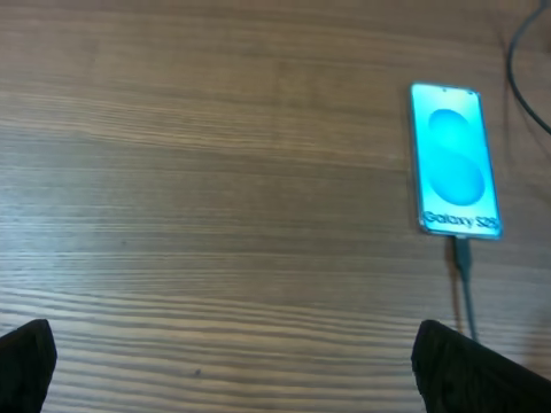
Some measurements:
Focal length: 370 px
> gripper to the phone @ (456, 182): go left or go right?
The phone @ (456, 182)? right.
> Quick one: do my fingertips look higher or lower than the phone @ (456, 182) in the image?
In the image, the fingertips appear lower than the phone @ (456, 182).
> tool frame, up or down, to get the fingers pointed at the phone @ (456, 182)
It's down.
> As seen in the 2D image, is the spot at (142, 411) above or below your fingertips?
The spot at (142, 411) appears below the fingertips in the 2D image.
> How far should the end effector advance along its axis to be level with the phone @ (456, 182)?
Approximately 22.6 centimeters.
